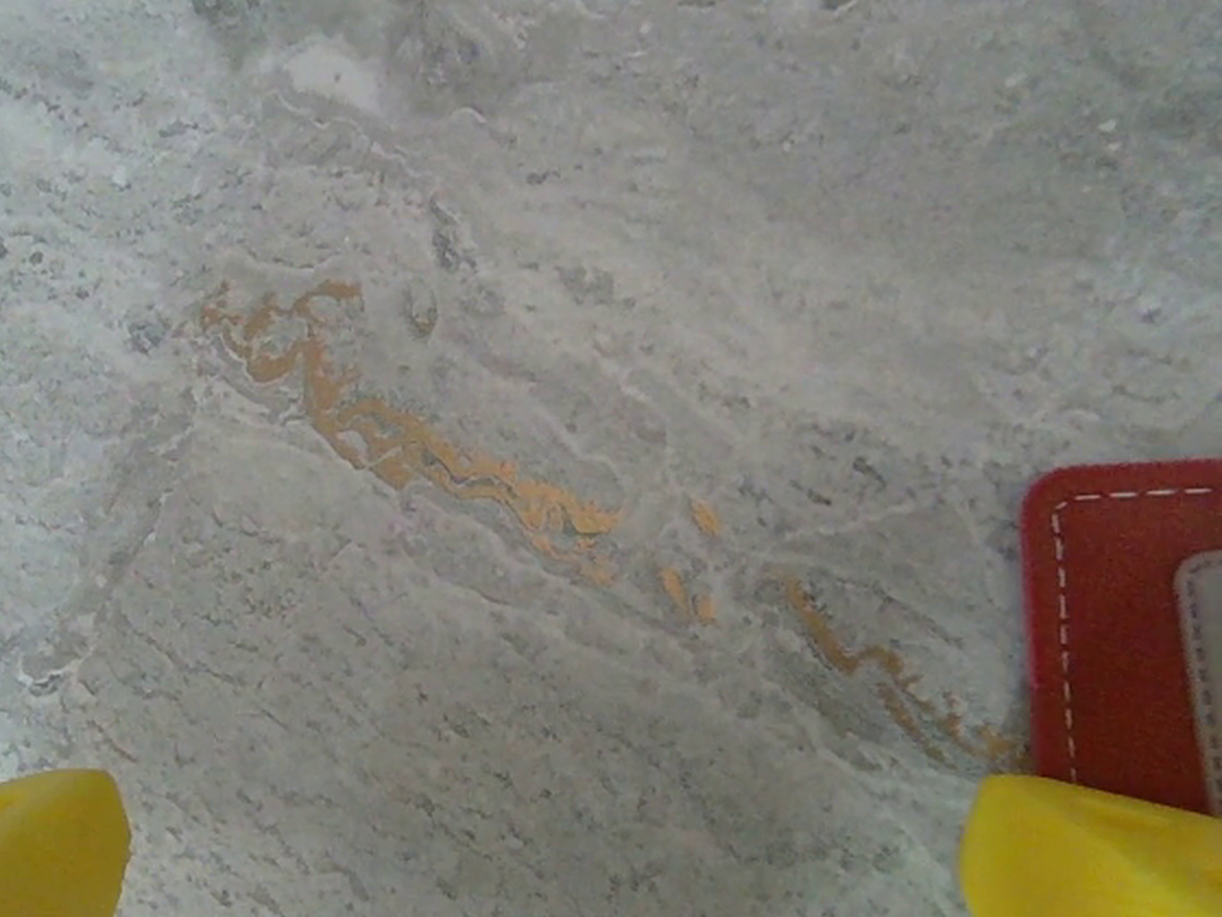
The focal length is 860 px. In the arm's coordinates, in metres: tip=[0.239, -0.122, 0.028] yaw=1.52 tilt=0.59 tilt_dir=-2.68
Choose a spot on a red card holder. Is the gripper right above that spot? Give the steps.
Red card holder: pixel (1113, 531)
Spot straight below the gripper: (587, 782)
Gap right in the image ≈ 0.059 m
Gap up in the image ≈ 0.031 m
Image right, in the arm's axes = (cos(yaw), sin(yaw)) = (cos(1.52), sin(1.52)) = (0.051, 0.999)
Image up, in the arm's axes = (-sin(yaw), cos(yaw)) = (-0.999, 0.051)
Move = gap right × image right + gap up × image up = 0.059 × (0.051, 0.999) + 0.031 × (-0.999, 0.051) = (-0.028, 0.061) m
Target = tip + move = (0.239, -0.122) + (-0.028, 0.061) = (0.211, -0.061) m
Length of the move = √((-0.028)² + 0.061²) = 0.067 m
Lined up (within 0.02 m)? 0.067 ≥ 0.02, so no
